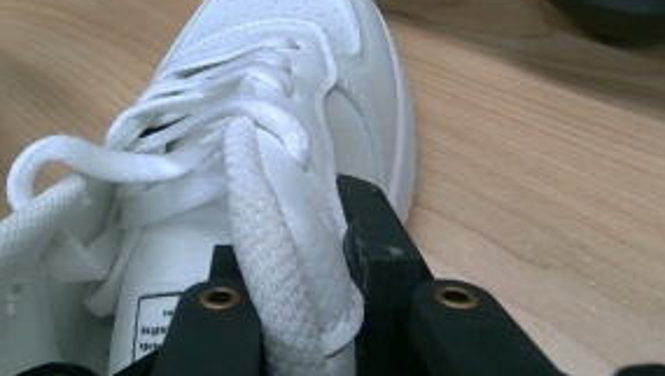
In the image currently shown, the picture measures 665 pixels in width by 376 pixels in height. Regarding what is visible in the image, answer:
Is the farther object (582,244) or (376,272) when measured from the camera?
(582,244)

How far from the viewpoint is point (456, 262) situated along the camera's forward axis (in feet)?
0.573

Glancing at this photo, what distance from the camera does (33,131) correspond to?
0.252 m

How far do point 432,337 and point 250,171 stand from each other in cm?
3.9

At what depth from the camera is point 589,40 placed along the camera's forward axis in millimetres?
213

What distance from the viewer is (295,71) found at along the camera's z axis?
122 millimetres

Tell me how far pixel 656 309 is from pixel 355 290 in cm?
11.7

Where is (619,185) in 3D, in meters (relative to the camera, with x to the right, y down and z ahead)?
(0.093, -0.001, 0.179)

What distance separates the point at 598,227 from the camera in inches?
6.81

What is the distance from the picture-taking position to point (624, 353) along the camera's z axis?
6.01 inches

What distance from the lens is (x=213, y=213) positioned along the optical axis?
0.099 metres

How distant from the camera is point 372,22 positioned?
16.7 centimetres

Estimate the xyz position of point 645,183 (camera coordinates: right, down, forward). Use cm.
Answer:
(10.0, -0.1, 17.8)

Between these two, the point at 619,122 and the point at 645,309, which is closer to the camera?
the point at 645,309

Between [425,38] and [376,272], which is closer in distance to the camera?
[376,272]

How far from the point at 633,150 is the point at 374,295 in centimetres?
14.4

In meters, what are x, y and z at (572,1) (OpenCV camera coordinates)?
(0.081, -0.064, 0.184)

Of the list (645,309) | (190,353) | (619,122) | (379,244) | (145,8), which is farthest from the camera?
(145,8)

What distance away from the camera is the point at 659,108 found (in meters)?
0.192

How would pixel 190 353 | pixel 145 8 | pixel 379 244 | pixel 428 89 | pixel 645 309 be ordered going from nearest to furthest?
pixel 190 353 → pixel 379 244 → pixel 645 309 → pixel 428 89 → pixel 145 8

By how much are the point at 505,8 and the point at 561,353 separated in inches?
5.80

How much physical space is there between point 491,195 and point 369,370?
0.389ft

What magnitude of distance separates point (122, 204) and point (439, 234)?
11.4 centimetres
